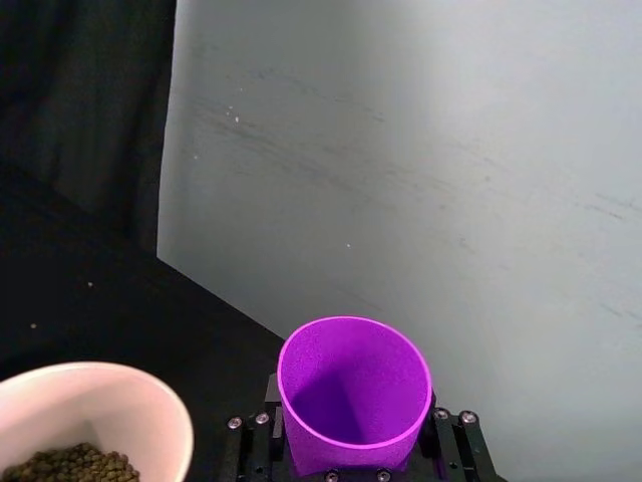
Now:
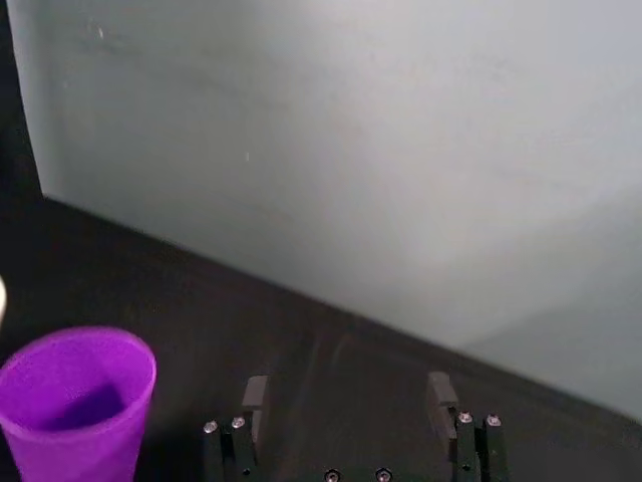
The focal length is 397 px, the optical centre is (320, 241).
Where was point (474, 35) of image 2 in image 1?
[599, 173]
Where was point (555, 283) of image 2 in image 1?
out of view
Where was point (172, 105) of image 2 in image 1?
[287, 189]
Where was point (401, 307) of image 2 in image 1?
[482, 420]
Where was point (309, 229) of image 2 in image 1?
[398, 323]
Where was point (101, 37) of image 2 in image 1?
[237, 123]
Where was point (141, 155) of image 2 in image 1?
[250, 226]
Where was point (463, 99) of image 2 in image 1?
[579, 230]
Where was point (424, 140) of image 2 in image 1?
[532, 261]
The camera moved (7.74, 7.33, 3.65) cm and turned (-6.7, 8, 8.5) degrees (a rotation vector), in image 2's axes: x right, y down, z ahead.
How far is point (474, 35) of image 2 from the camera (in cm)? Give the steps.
In image 1: (599, 173)
Lens distortion: small
Corrected for the turn = (599, 173) rotated by (6.7, -8, -8.5) degrees = (515, 97)
Disparity in y = 97 - 35 = 62 px
Pixels from centre = 97 - 241 = -144 px
Depth = (focal length * move down - pixels from centre * move ahead) / disparity = (397 * 7.33 - (-144) * 3.65) / 62 = (2910.01 - (-525.6)) / 62 = 3435.61 / 62 = 55.4 cm
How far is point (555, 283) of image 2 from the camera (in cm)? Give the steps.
In image 1: out of view, so can't triangulate
Depth ≈ 65.1 cm
